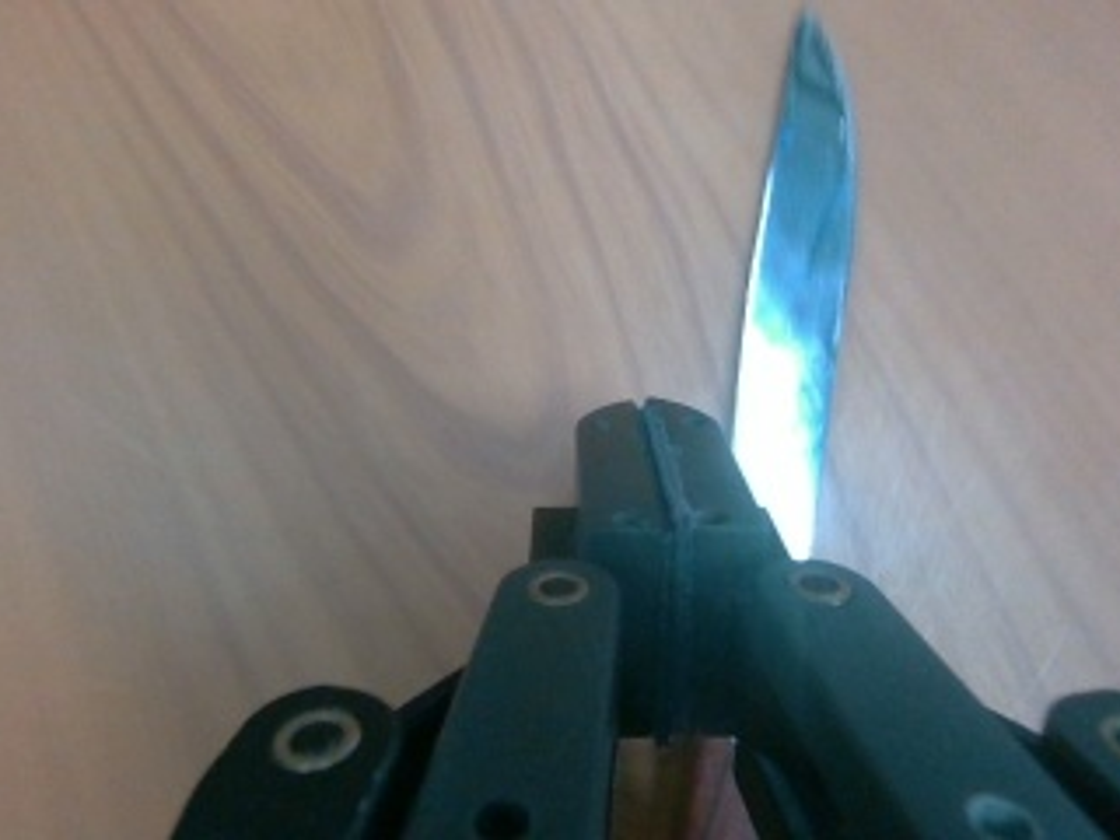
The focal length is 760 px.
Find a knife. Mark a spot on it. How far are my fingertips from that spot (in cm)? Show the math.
Where the fingertips would meet: at (629, 463), depth ≈ 11.2 cm
Knife: at (803, 229), depth ≈ 12.8 cm
Forward = object depth - fingertip depth = 12.8 - 11.2 = 1.6 cm
Right of the fingertips ≈ 3.1 cm
Down from the fingertips ≈ -3.8 cm
Distance = √(forward² + right² + down²) = √(1.6² + 3.1² + (-3.8)²) = 5.2 cm
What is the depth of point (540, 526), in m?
0.089
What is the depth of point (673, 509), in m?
0.079
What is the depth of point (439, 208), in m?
0.134
